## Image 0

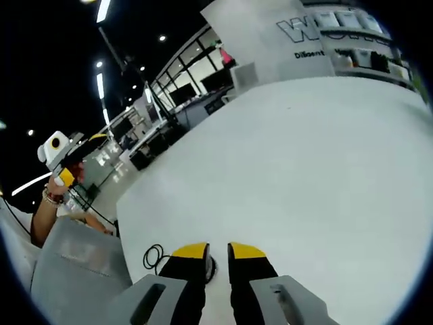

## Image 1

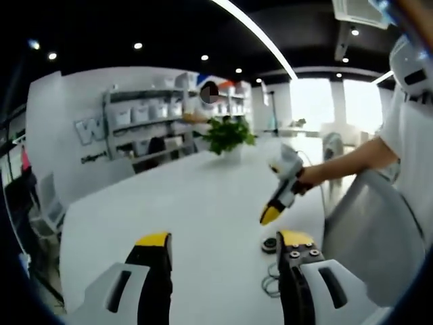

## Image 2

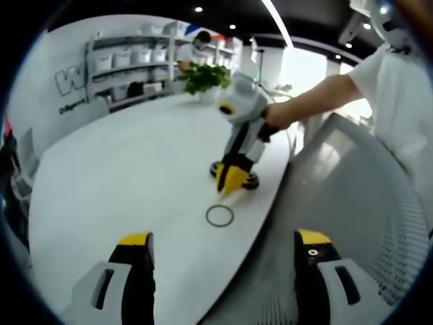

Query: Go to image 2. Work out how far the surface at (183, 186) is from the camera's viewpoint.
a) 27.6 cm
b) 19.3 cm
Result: a) 27.6 cm
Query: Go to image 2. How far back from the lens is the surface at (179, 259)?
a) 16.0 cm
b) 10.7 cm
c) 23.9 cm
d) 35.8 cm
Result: a) 16.0 cm
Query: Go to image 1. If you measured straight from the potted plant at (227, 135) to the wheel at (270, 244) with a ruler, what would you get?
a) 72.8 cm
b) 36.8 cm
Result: a) 72.8 cm
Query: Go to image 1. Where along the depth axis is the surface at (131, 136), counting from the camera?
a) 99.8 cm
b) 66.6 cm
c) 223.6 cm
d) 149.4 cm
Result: c) 223.6 cm
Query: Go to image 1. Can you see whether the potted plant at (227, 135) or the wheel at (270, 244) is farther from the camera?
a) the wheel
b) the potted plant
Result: b) the potted plant
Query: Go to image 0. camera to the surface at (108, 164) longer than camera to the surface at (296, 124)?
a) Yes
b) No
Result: a) Yes
